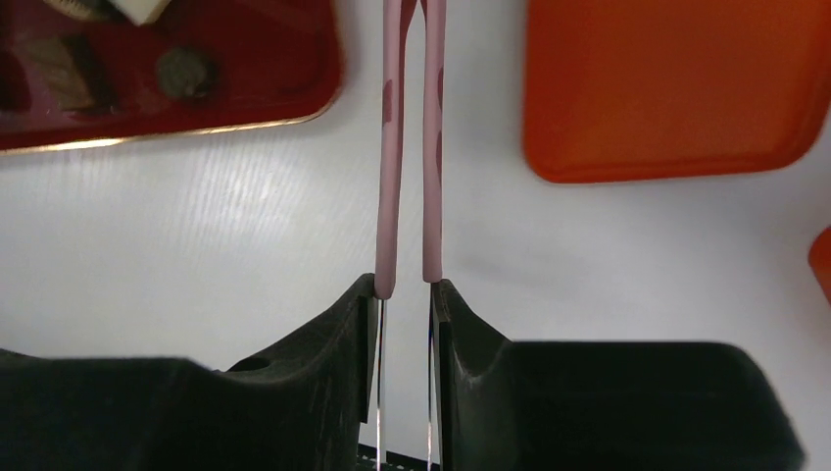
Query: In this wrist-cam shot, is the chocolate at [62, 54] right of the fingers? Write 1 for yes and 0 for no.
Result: 0
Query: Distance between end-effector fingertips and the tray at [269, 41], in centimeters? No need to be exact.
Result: Estimated at 16 cm.
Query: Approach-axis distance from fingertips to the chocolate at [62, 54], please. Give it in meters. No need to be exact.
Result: 0.11 m along the approach axis.
